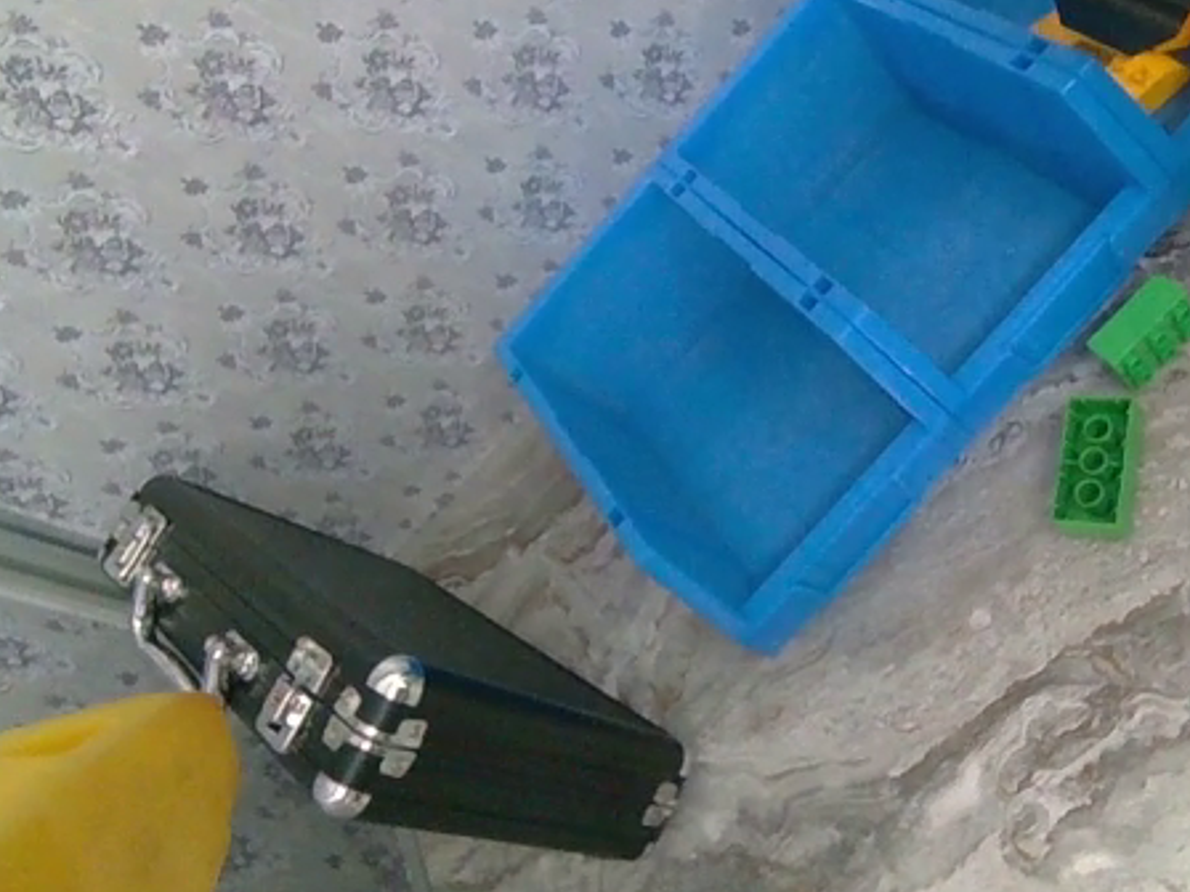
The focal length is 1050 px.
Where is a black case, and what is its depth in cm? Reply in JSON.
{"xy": [386, 712], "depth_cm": 40.0}
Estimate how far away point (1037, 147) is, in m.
0.563
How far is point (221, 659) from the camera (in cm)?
45.2
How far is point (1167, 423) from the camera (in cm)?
49.5
